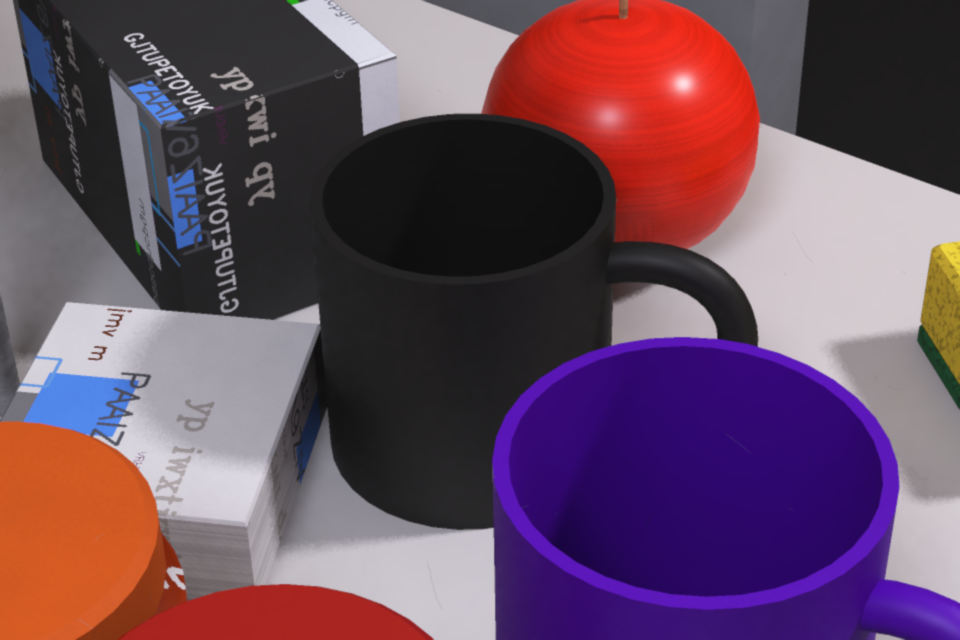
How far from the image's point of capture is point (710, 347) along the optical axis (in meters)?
0.38

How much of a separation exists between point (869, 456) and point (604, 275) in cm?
10.9

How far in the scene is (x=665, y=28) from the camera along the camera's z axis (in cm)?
52.2

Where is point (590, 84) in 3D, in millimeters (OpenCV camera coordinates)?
(30, -64, 510)

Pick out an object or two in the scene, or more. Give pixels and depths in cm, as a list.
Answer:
- mug [468,335]: 43.2 cm

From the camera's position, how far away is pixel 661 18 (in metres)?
0.53

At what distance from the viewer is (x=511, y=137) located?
1.575 ft

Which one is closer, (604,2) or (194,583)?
(194,583)

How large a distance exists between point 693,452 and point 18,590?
14.9 centimetres

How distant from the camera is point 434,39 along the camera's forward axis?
66.8cm

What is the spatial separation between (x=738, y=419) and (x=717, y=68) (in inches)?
6.44

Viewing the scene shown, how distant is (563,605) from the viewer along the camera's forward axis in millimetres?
333

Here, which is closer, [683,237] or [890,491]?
[890,491]

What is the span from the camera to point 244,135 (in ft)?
1.64

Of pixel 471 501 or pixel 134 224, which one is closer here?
pixel 471 501

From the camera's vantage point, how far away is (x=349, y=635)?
11.45 inches

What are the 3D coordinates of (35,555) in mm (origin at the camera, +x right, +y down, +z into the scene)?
(-74, 39, 314)

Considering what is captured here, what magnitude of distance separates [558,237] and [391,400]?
0.07 meters
